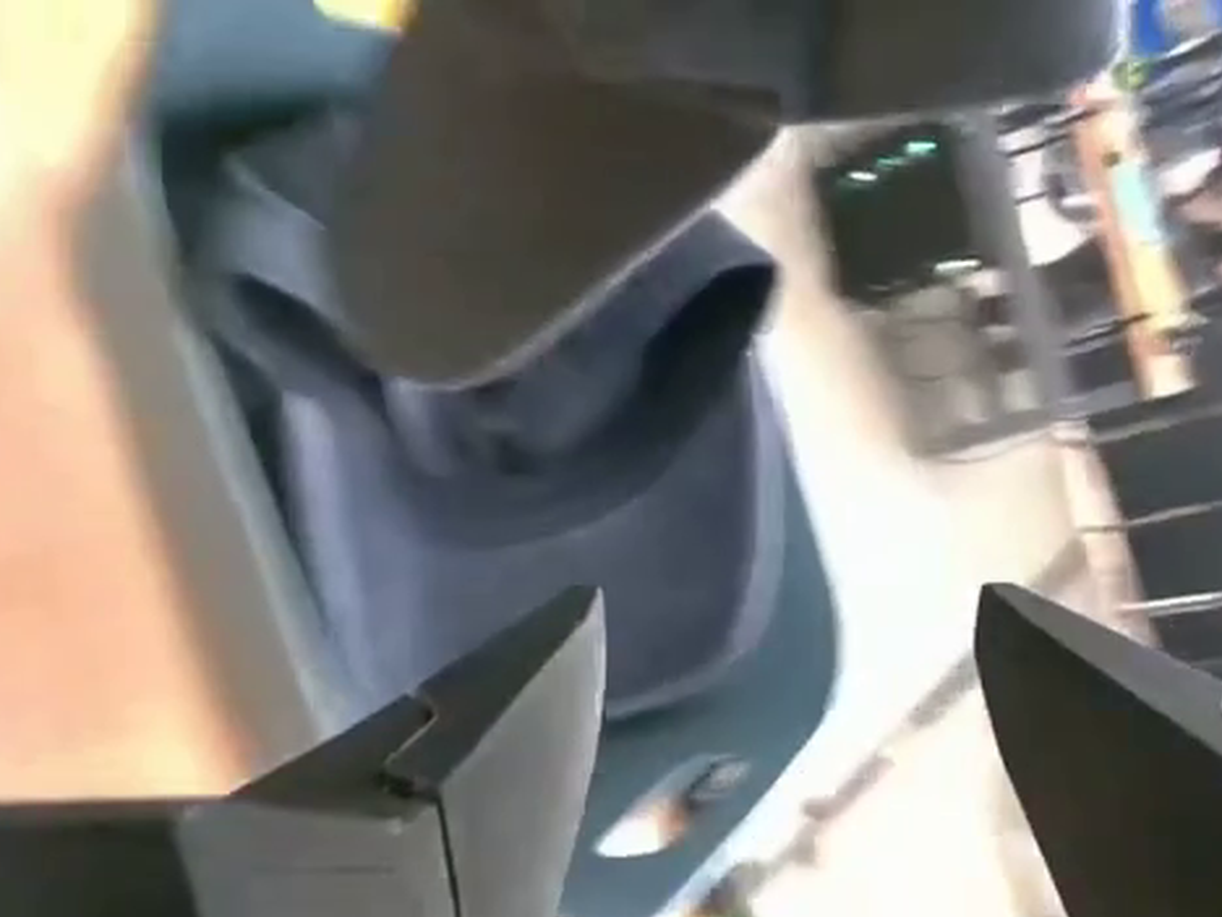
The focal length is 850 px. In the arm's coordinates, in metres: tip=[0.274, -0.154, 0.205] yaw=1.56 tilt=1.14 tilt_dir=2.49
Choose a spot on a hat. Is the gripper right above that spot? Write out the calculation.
Hat: at (586, 471)
Going straight down, the gripper lands at: (132, 757)
Offset right in the image ≈ 0.098 m
Offset up in the image ≈ 0.107 m
Image right, in the arm's axes = (cos(yaw), sin(yaw)) = (cos(1.56), sin(1.56)) = (0.011, 1.000)
Image up, in the arm's axes = (-sin(yaw), cos(yaw)) = (-1.000, 0.011)
Move = offset right · image right + offset up · image up = 0.098 · (0.011, 1.000) + 0.107 · (-1.000, 0.011) = (-0.106, 0.099) m
New position = tip + move = (0.274, -0.154) + (-0.106, 0.099) = (0.168, -0.055) m
Length of the move = √((-0.106)² + 0.099²) = 0.145 m
Lined up (within 0.02 m)? 0.145 ≥ 0.02, so no
